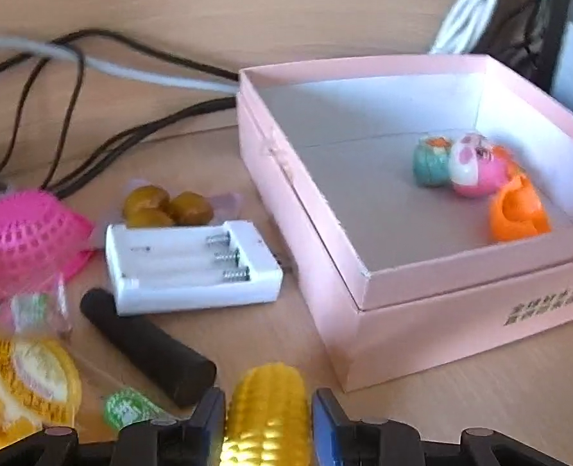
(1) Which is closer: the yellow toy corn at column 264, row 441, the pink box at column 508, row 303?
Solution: the yellow toy corn
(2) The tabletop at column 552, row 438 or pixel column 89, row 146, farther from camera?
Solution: pixel column 89, row 146
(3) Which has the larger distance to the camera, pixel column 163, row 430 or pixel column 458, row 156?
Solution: pixel column 458, row 156
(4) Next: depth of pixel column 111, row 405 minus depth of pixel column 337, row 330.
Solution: roughly -3.7cm
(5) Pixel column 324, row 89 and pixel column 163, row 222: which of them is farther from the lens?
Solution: pixel column 324, row 89
